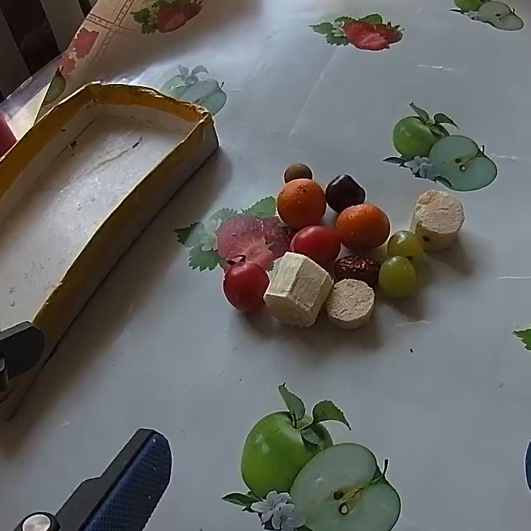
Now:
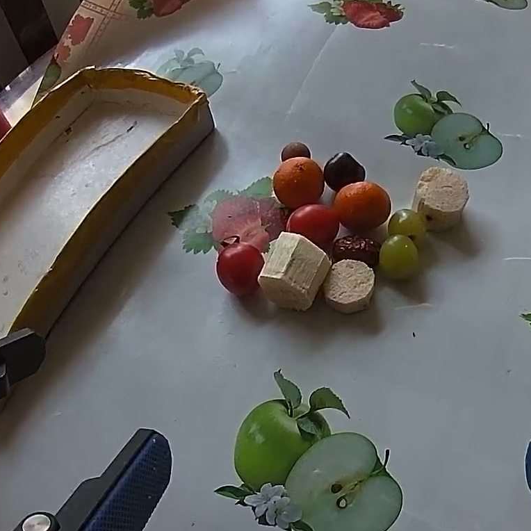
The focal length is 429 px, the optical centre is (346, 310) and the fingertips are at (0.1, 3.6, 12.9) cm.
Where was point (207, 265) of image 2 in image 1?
[214, 283]
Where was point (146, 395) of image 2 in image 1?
[152, 406]
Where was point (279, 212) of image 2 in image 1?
[282, 231]
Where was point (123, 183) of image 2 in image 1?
[131, 201]
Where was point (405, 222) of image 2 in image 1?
[403, 243]
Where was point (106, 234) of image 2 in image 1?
[113, 250]
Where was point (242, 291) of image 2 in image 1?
[248, 308]
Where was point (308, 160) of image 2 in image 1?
[310, 182]
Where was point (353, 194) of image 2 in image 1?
[354, 217]
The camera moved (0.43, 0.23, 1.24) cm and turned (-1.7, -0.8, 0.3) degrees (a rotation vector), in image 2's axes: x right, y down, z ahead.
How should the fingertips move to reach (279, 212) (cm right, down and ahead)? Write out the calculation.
Same point in image 1: (282, 231)
Lens distortion: small
Without the rotation = (282, 231) rotated by (1.7, 0.8, -0.3) degrees = (287, 218)
Disparity in x = 287 − 279 = 8 px, too small to triangulate
Depth ≈ 29.5 cm
Right of the camera ≈ -4.8 cm
Down from the camera ≈ -7.0 cm
Offset = (right, down, depth) − fingertips = (-4.8, -7.0, 29.5) − (0.1, 3.6, 12.9) = (-4.9, -10.6, 16.6) cm
Between the fingers? no
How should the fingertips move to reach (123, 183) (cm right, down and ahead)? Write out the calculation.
Same point in image 1: (131, 201)
Lens distortion: too large to triangulate
Depth ≈ 26.3 cm
Right of the camera ≈ -15.7 cm
Down from the camera ≈ -8.9 cm
Offset = (right, down, depth) − fingertips = (-15.7, -8.9, 26.3) − (0.1, 3.6, 12.9) = (-15.8, -12.5, 13.4) cm
Between the fingers? no
